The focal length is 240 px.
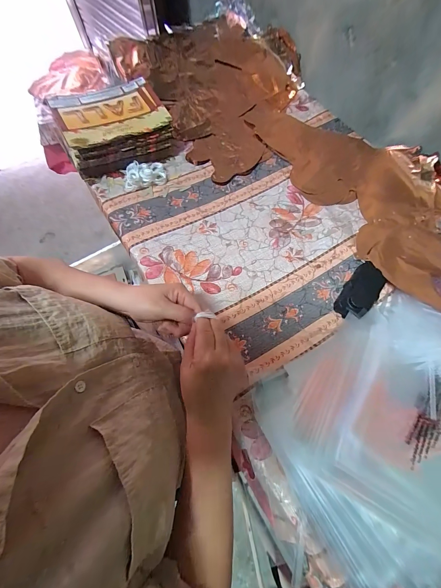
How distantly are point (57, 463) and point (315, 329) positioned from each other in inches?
13.98

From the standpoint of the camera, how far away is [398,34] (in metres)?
0.432

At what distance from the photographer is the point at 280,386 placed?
344 mm

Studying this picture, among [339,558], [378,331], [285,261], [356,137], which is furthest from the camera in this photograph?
[356,137]

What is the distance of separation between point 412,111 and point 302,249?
1.150 ft

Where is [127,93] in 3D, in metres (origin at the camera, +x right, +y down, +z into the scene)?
(-0.193, -0.418, 0.506)

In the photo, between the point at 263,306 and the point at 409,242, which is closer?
the point at 263,306

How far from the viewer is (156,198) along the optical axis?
1.611 feet

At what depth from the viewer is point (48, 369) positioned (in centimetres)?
21.4

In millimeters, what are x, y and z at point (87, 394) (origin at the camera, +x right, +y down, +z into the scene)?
(-125, 94, 228)

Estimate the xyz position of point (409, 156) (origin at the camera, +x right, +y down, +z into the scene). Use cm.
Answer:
(40.0, -29.1, 51.4)

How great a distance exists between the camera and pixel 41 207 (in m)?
1.349

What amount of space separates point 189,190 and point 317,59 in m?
0.462

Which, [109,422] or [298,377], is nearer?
[109,422]

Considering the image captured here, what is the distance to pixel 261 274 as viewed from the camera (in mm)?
439

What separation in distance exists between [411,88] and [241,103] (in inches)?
13.71

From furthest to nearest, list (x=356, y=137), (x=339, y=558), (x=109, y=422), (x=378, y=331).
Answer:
(x=356, y=137) → (x=378, y=331) → (x=339, y=558) → (x=109, y=422)

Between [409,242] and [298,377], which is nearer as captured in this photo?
[298,377]

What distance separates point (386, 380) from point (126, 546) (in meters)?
0.349

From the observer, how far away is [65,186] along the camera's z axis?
4.338 feet

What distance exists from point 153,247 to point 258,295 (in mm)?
209

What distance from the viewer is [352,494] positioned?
0.285 m

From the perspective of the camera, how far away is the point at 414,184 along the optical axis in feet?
1.653
